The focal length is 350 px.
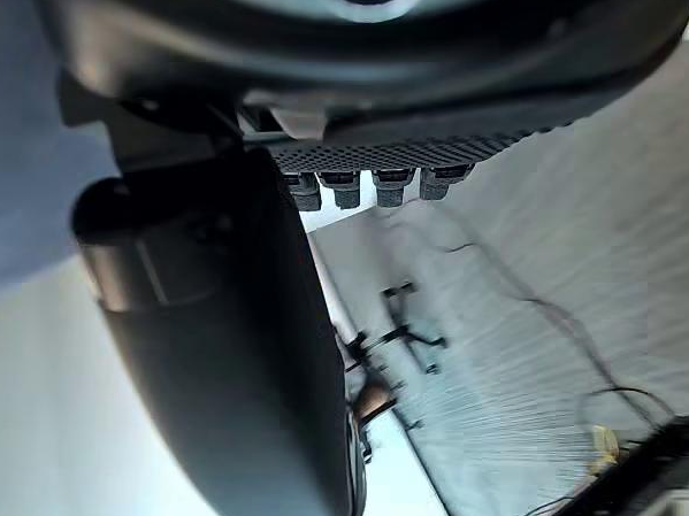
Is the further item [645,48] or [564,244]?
[564,244]

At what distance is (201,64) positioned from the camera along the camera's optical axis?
4.9 centimetres

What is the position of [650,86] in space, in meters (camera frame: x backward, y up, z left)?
(-0.608, 0.312, -0.556)

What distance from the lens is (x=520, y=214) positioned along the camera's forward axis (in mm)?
983

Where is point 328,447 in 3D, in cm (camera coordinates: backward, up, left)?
(-7.3, -4.0, 0.3)

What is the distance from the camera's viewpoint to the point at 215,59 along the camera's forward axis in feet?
0.158

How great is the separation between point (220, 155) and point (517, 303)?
122.8cm

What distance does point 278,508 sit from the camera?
0.242 ft

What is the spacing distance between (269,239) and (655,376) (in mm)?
1064

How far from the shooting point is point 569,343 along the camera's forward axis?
96.7 cm

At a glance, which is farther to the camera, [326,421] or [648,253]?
[648,253]

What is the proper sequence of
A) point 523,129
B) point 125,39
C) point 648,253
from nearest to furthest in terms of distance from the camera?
point 125,39
point 523,129
point 648,253

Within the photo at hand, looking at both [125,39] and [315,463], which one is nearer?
[125,39]

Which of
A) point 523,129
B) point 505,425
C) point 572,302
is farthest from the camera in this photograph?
point 505,425

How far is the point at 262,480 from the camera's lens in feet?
0.225

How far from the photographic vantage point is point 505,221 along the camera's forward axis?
1048 millimetres

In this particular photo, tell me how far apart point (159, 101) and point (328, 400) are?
0.060 metres

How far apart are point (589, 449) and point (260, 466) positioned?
4.508 ft

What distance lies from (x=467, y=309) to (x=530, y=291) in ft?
1.289

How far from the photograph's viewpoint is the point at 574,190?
2.642ft

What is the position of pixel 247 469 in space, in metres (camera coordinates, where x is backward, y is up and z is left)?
(-0.066, -0.040, 0.018)

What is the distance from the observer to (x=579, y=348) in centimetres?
94.4

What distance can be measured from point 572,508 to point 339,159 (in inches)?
17.60
